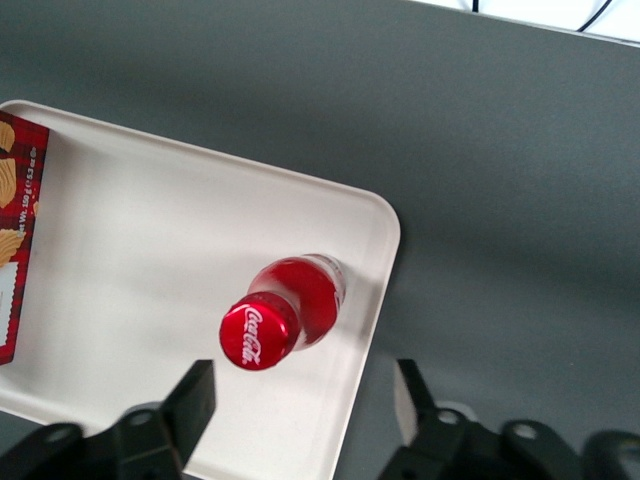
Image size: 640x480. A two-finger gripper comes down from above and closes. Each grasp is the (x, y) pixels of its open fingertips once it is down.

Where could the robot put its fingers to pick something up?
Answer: [[234, 276], [310, 360]]

